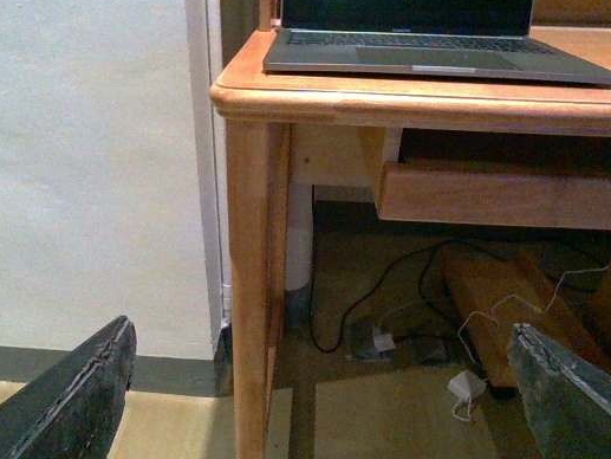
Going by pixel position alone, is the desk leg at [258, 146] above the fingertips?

Yes.

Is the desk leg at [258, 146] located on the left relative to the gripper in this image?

yes

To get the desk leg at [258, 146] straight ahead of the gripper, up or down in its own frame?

Go down.

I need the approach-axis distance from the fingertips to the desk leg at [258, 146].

Still 30.3 cm.

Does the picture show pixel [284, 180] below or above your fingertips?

Pixel [284, 180] appears above the fingertips in the picture.

